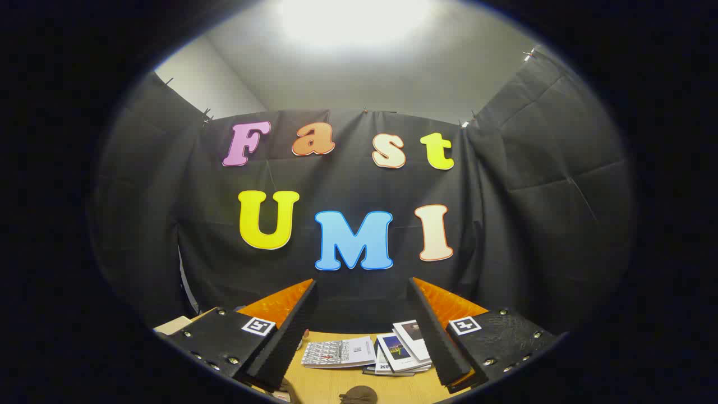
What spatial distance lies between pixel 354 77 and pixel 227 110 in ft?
6.174

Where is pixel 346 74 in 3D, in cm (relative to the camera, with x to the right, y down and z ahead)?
(-23.7, -207.6, 181.7)

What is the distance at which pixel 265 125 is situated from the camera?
2.955 ft

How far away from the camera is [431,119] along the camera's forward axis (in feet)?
3.214

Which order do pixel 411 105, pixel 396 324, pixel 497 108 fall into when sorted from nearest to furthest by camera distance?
pixel 396 324, pixel 497 108, pixel 411 105

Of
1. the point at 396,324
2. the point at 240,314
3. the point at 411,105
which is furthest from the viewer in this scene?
the point at 411,105

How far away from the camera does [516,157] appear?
1.689 ft

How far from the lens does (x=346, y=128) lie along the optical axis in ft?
3.040

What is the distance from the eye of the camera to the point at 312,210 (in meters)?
0.798

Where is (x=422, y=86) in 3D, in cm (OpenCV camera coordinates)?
(76.3, -185.2, 180.4)

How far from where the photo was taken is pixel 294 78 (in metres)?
1.916

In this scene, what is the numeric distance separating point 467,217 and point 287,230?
816mm

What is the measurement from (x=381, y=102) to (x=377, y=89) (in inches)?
9.61

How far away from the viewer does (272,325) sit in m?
0.066

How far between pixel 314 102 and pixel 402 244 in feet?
9.144

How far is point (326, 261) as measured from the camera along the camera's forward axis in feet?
2.418

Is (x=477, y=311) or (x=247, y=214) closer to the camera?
(x=477, y=311)

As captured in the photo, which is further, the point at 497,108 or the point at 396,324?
the point at 497,108

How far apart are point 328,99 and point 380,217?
2521 mm

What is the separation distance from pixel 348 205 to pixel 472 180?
608 millimetres

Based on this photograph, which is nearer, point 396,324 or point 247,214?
point 396,324

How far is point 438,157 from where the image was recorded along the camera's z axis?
33.85 inches

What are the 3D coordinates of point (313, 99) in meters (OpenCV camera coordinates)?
(-0.785, -1.943, 2.292)
